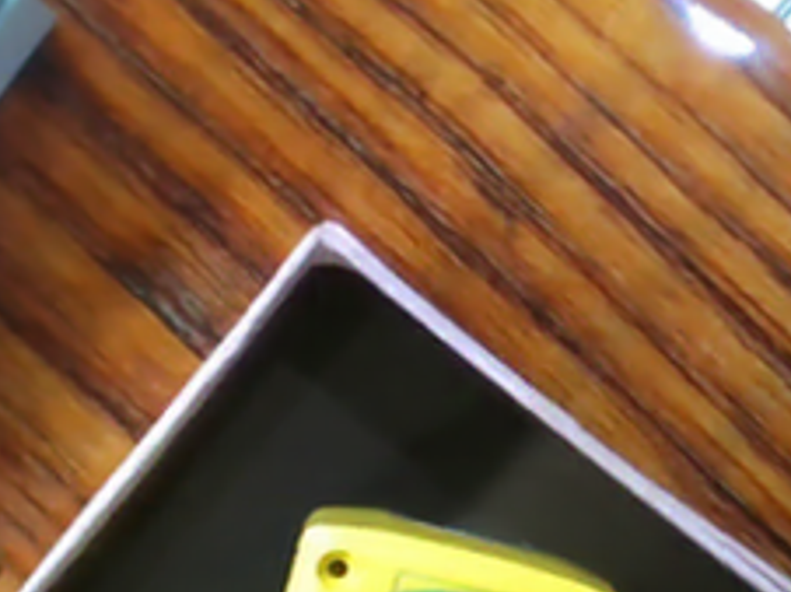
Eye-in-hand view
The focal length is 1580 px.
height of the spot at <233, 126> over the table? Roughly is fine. 0 cm
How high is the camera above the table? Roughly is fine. 39 cm
